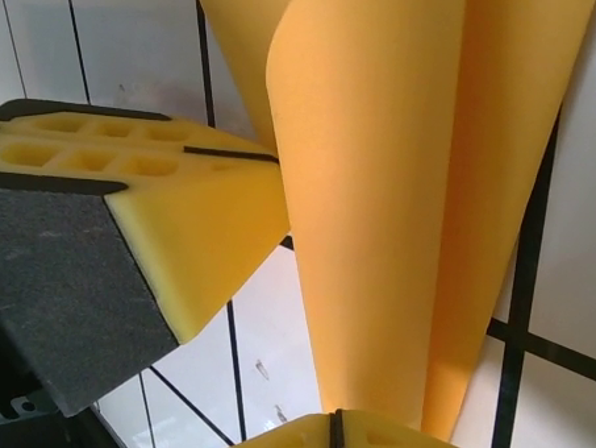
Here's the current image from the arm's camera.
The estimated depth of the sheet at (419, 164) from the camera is 72 millimeters.
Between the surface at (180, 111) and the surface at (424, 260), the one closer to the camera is the surface at (424, 260).
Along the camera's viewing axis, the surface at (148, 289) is 102 millimeters out.
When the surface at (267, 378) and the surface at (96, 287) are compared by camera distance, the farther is the surface at (267, 378).
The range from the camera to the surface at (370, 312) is 85 millimeters.
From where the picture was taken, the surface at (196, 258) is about 104 millimeters away.
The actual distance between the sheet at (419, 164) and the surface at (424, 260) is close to 17 millimeters.
